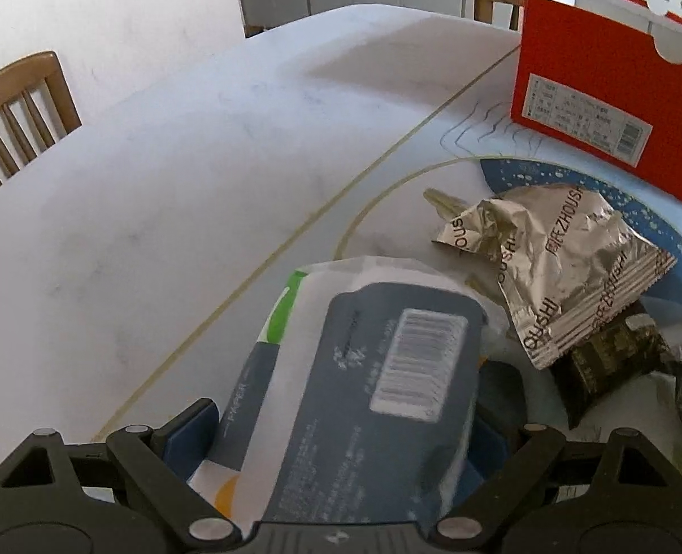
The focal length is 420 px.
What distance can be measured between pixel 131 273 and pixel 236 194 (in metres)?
0.09

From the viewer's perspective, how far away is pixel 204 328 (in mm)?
201

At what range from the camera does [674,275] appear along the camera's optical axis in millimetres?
201

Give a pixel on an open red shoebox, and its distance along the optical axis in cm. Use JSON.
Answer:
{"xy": [639, 113], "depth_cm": 21.2}

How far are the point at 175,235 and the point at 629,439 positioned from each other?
0.25 metres

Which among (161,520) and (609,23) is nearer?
(161,520)

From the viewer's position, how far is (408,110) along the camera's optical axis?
0.33 meters

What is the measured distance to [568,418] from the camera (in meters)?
0.15

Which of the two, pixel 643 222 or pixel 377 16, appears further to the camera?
pixel 377 16

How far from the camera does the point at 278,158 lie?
0.29 metres

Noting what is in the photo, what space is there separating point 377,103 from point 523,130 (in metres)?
0.12

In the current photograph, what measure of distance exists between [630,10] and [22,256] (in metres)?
0.66

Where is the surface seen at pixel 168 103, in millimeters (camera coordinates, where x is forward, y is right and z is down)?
(375, -174, -179)

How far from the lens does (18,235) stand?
0.26 m

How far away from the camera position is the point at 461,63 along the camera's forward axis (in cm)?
40.1

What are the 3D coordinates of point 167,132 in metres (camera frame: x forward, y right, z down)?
(0.334, -0.153, -0.130)

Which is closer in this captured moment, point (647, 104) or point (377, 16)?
point (647, 104)

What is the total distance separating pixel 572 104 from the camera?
0.788 feet
